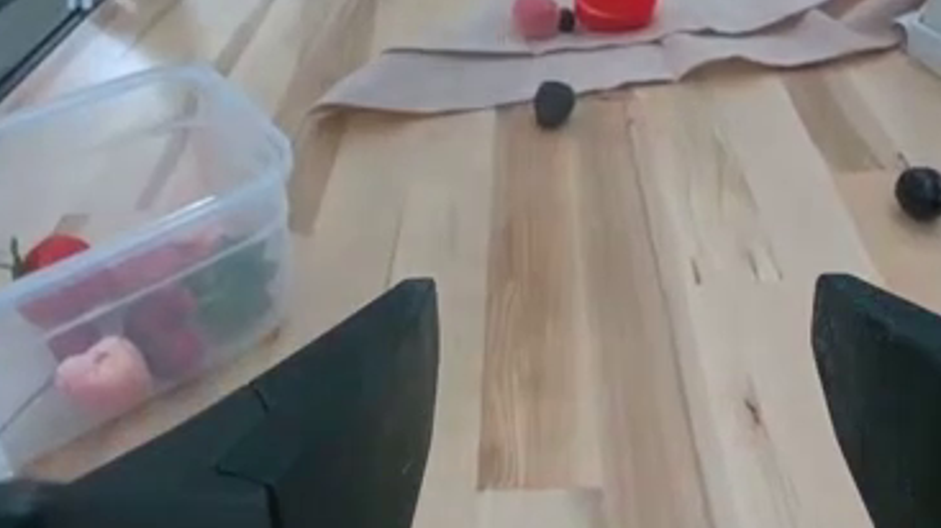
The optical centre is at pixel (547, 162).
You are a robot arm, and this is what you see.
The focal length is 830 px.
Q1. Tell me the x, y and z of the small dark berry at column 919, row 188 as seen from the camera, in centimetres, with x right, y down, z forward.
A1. 17.7, 1.2, 39.5

